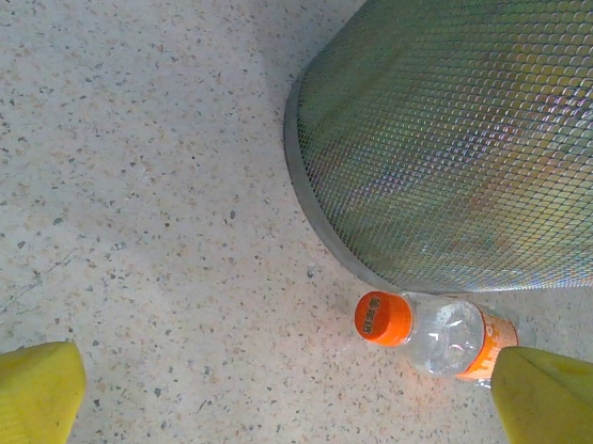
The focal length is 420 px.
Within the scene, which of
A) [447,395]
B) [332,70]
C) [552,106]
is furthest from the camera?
[447,395]

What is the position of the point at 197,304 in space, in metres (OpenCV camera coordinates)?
(-0.054, 0.045, 0.225)

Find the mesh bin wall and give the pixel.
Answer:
(473, 119)

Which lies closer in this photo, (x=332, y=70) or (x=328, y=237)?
(x=332, y=70)

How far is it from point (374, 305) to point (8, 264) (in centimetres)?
19.1

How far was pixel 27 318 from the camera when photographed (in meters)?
0.179

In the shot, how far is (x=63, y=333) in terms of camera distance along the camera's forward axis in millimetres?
186

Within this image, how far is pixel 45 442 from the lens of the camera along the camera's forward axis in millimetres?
81

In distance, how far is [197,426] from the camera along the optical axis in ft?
0.686

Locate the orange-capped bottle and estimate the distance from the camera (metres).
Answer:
(430, 332), 0.261 metres

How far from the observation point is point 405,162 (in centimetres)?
22.2

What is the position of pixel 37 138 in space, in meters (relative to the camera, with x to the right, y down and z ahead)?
(-0.129, -0.042, 0.200)

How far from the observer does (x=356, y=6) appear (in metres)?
0.379

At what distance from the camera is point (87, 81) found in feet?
0.725

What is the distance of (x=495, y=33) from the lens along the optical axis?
0.167 meters

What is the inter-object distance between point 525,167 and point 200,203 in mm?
166

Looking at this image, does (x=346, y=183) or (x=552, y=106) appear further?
(x=346, y=183)

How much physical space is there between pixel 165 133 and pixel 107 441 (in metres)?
0.161

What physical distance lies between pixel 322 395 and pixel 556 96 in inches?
7.82
